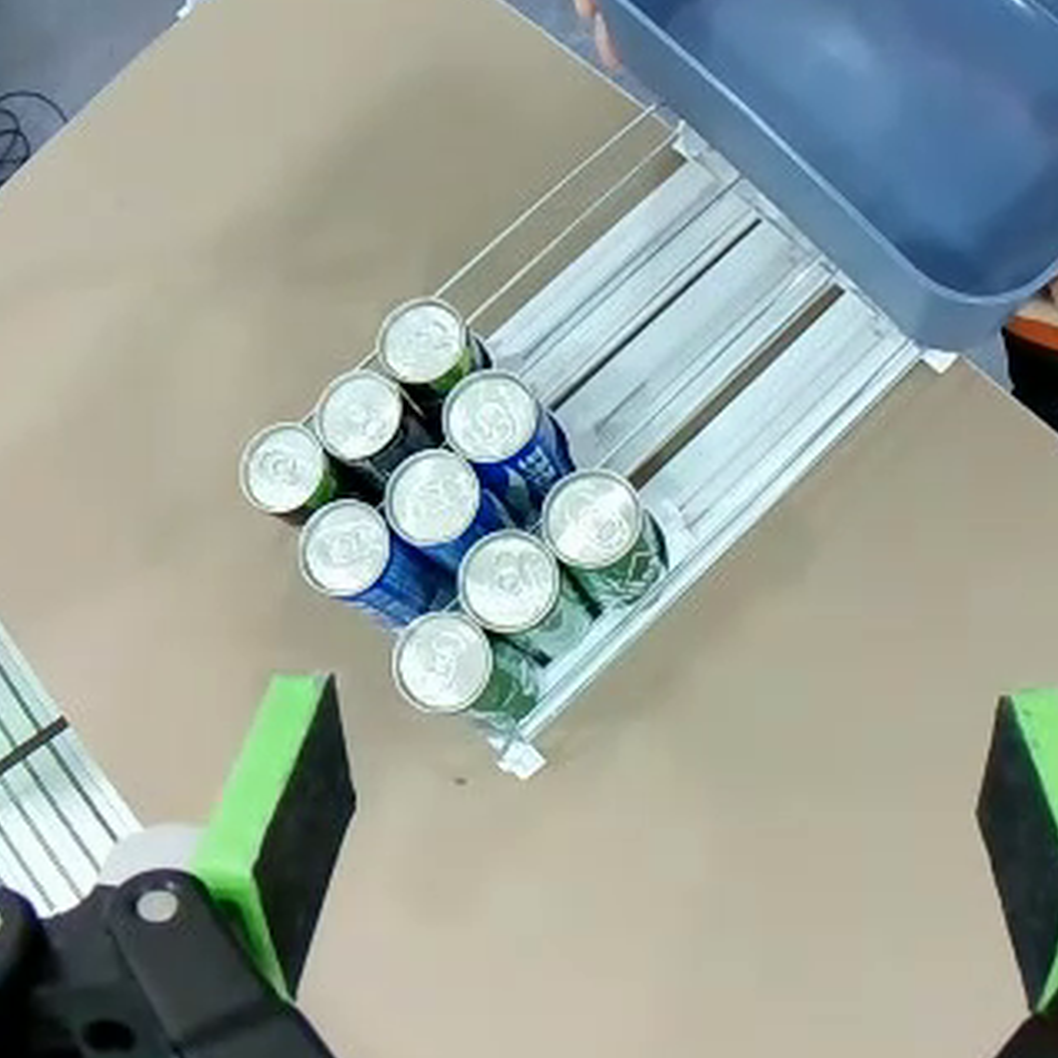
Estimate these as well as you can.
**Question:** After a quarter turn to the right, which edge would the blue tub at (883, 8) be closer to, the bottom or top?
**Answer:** bottom

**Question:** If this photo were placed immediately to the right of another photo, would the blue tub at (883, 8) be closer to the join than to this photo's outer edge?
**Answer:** no

